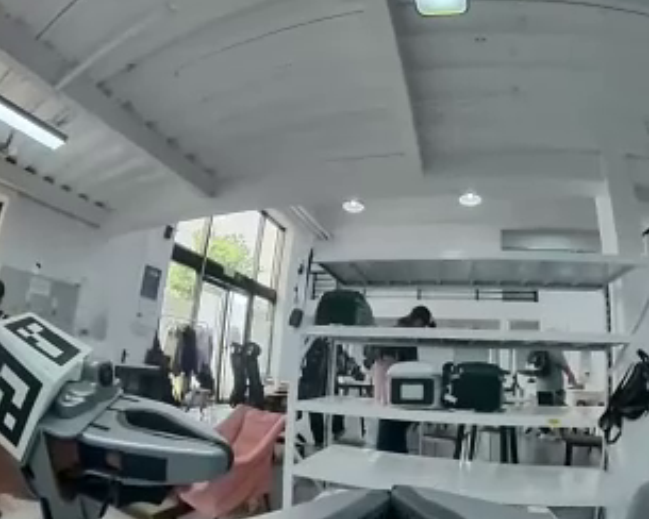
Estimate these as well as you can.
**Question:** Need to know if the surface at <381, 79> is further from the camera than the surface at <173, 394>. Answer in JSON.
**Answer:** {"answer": false}

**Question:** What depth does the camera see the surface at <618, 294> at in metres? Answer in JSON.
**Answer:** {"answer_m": 1.6}

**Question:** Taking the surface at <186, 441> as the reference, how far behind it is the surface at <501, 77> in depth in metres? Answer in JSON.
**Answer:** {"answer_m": 1.4}

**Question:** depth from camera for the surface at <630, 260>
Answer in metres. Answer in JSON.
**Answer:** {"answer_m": 1.2}

